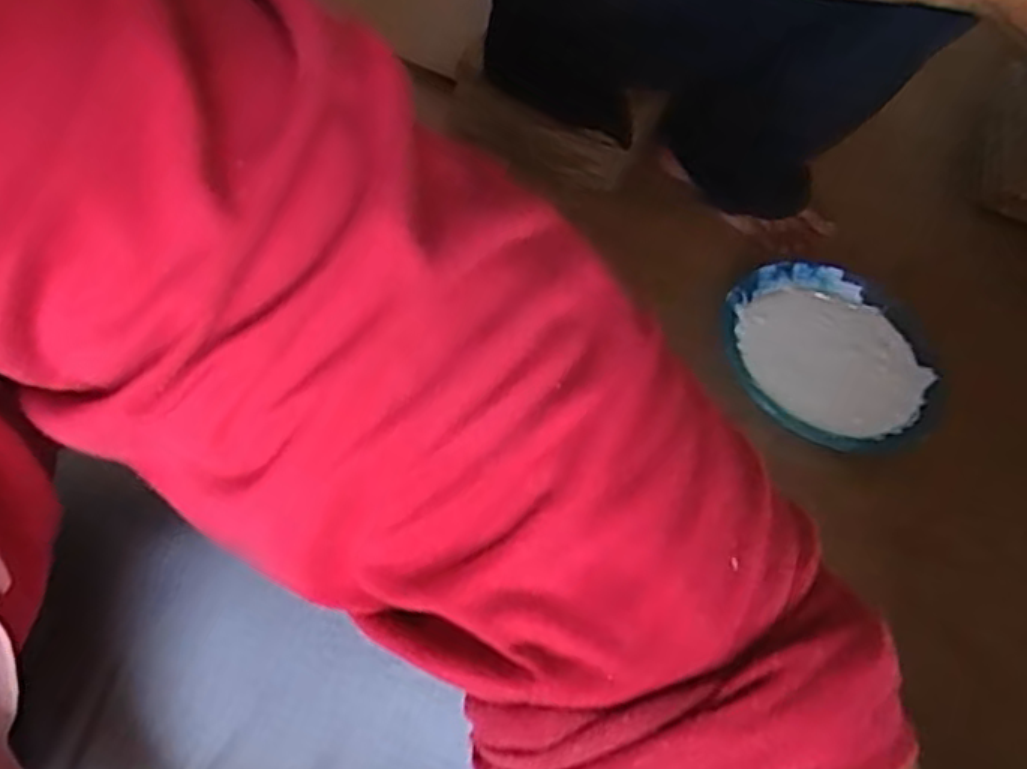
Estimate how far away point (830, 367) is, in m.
0.849
